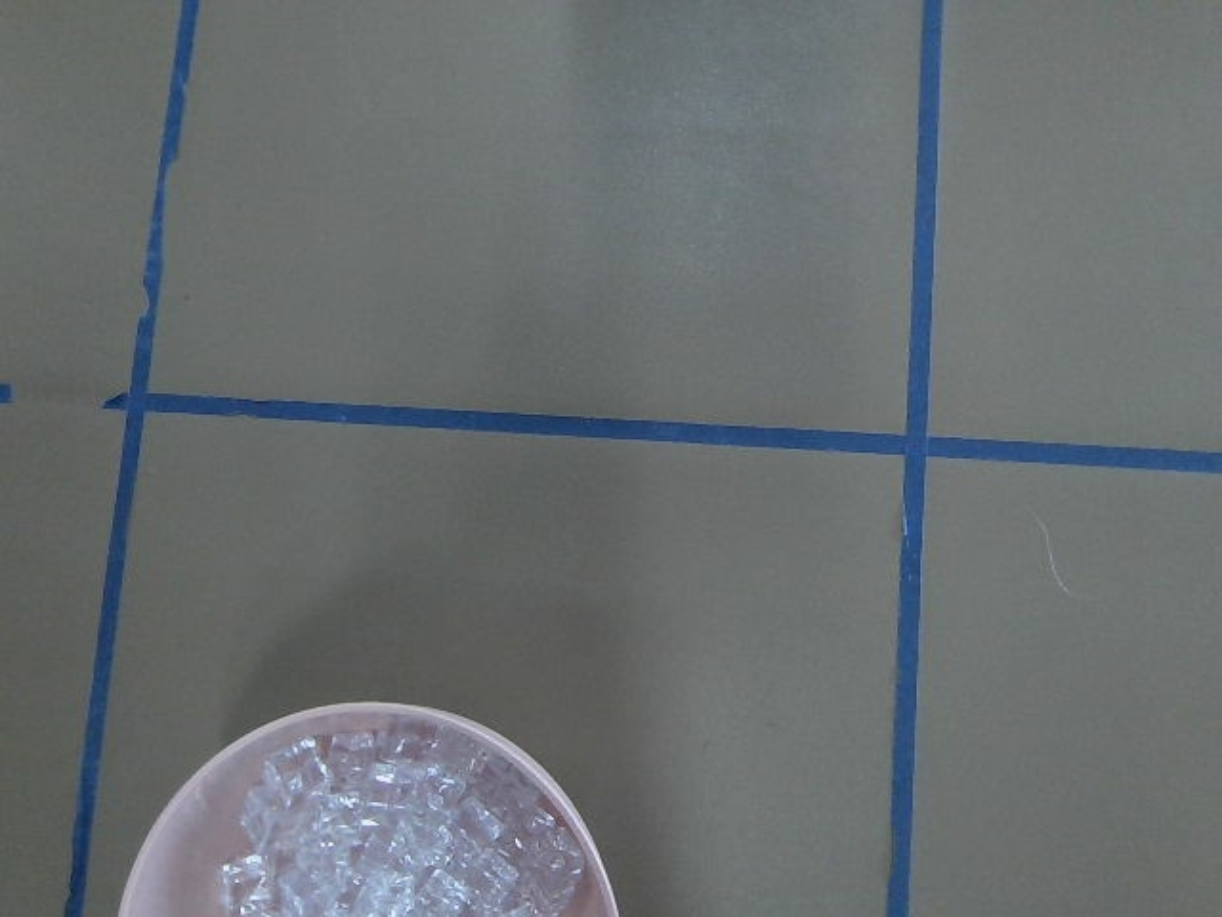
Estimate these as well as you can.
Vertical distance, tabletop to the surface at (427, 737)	6.2 centimetres
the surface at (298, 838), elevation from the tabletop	5.1 centimetres
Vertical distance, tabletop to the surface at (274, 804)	5.5 centimetres
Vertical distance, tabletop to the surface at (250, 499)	0.0 centimetres
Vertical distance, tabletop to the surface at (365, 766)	5.2 centimetres
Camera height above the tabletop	44.5 centimetres
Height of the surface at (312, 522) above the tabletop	0.0 centimetres
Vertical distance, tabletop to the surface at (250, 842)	5.0 centimetres
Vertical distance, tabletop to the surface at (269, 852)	4.9 centimetres
